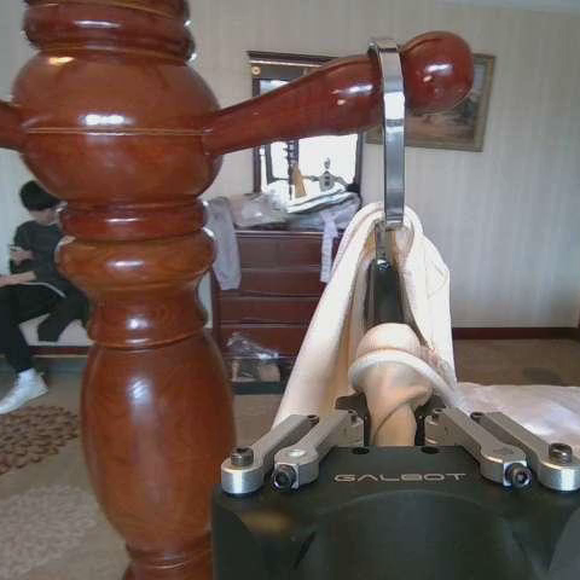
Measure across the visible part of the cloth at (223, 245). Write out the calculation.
Actual span ~ 54.8 cm
Endpoints: (217, 197), (229, 289)
Span in pixels = sqrt((229 - 217)**2 + (289 - 197)**2) = 93 px
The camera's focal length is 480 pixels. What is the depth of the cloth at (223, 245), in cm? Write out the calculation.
Distance = focal length * actual span / span in pixels = 480 * 54.8 / 93 = 282.8 cm
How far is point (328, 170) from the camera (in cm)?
314.7
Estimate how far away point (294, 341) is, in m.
2.98
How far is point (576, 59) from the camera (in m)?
3.21
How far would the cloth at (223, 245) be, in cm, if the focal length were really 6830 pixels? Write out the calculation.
Distance = focal length * actual span / span in pixels = 6830 * 54.8 / 93 = 4024.6 cm
